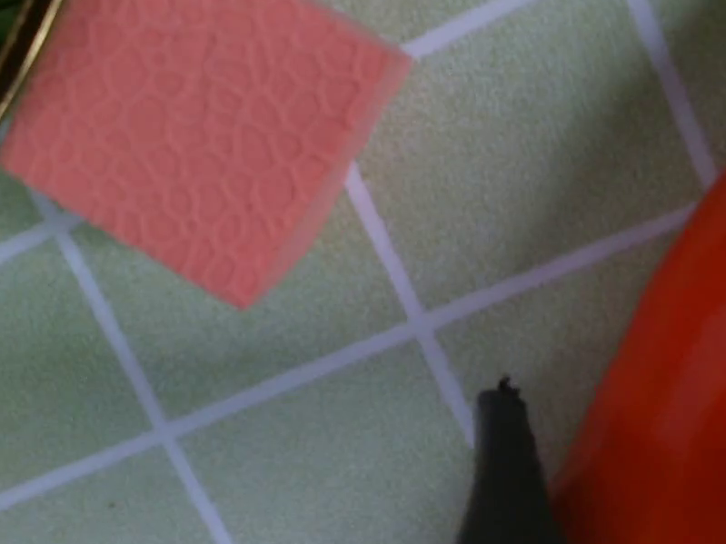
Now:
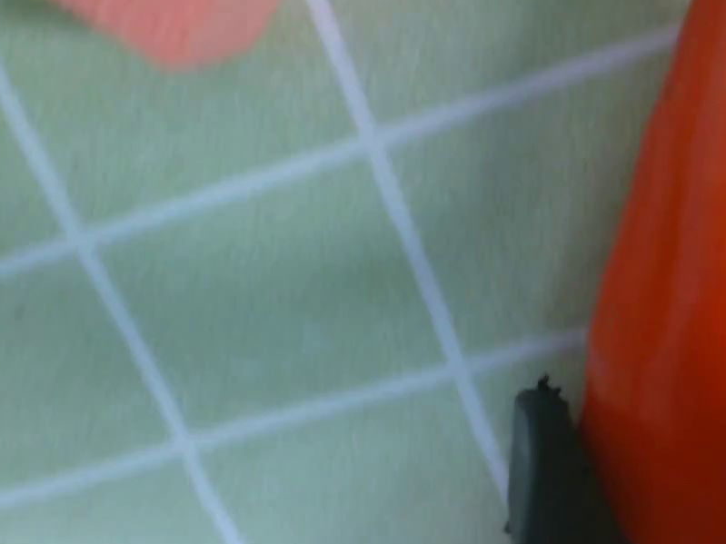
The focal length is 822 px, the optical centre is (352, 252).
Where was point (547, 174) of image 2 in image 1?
[585, 342]
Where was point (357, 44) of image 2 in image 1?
[401, 239]
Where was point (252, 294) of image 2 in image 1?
[323, 465]
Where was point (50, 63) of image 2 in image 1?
[136, 273]
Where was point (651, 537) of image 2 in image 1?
out of view
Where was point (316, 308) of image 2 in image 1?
[383, 475]
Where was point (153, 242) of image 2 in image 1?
[231, 422]
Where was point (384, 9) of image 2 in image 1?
[422, 209]
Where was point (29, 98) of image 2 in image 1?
[119, 304]
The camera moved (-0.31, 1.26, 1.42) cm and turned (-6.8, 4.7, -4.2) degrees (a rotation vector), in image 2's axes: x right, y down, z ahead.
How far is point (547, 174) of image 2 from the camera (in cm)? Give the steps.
In image 1: (585, 342)
Lens distortion: small
Corrected for the turn = (585, 342) rotated by (6.8, -4.7, 4.2) degrees = (509, 257)
Parallax in y = 257 − 174 = 83 px
Pixels from centre = 257 − 252 = 5 px
Depth = (focal length × move down − pixels from centre × move ahead) / parallax = (822 × 1.26 − 5 × 1.42) / 83 = (1035.72 − 7.1) / 83 = 1028.62 / 83 = 12.4 cm
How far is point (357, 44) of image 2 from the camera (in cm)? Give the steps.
In image 1: (401, 239)
Lens distortion: small
Corrected for the turn = (401, 239) rotated by (6.8, -4.7, 4.2) degrees = (338, 142)
Parallax in y = 142 − 44 = 98 px
Pixels from centre = 142 − 252 = -110 px
Depth = (focal length × move down − pixels from centre × move ahead) / parallax = (822 × 1.26 − (-110) × 1.42) / 98 = (1035.72 − (-156.2)) / 98 = 1191.92 / 98 = 12.2 cm
